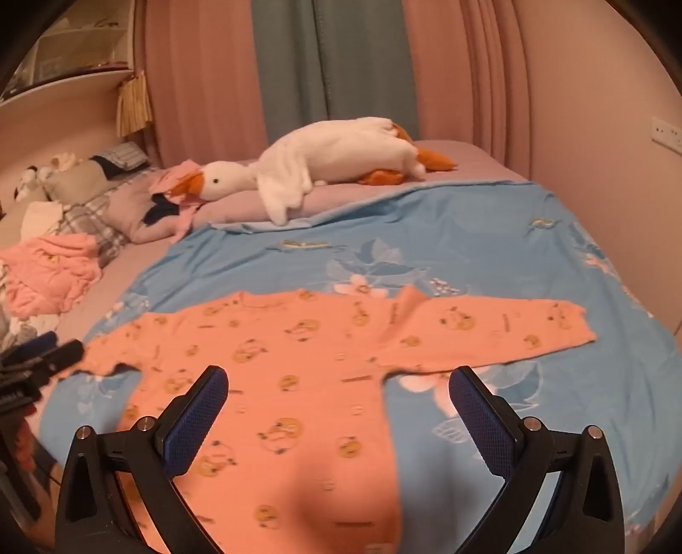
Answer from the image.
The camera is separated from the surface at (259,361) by 32.7 centimeters.
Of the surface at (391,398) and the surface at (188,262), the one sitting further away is the surface at (188,262).
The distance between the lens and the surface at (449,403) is 25.0 centimeters.
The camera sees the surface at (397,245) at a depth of 53.0 centimeters.
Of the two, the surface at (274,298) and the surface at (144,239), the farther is the surface at (144,239).
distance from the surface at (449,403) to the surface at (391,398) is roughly 6.5 centimeters
